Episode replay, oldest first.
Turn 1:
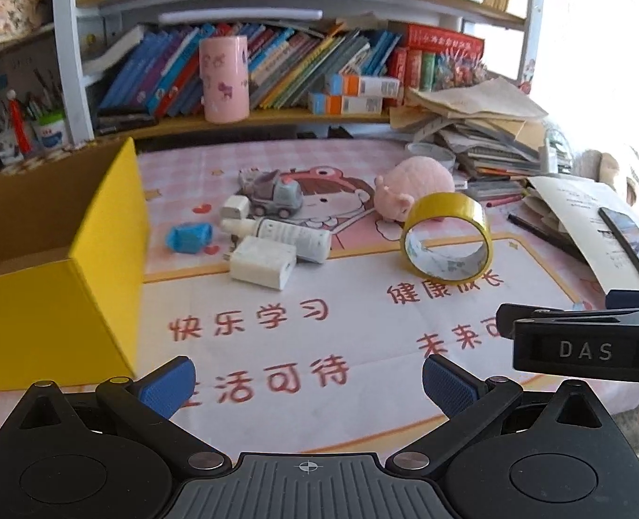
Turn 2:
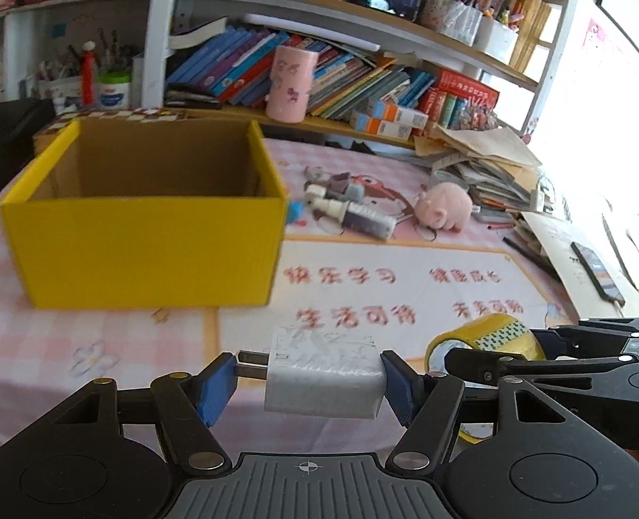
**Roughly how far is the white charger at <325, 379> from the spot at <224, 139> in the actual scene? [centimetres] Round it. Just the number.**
36

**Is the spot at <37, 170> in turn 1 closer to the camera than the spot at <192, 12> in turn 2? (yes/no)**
yes

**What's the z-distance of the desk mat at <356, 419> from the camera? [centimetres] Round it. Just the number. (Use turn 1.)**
22

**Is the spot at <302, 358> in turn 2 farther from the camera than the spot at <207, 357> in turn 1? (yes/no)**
no

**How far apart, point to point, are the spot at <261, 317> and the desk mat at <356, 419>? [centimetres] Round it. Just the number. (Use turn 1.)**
12

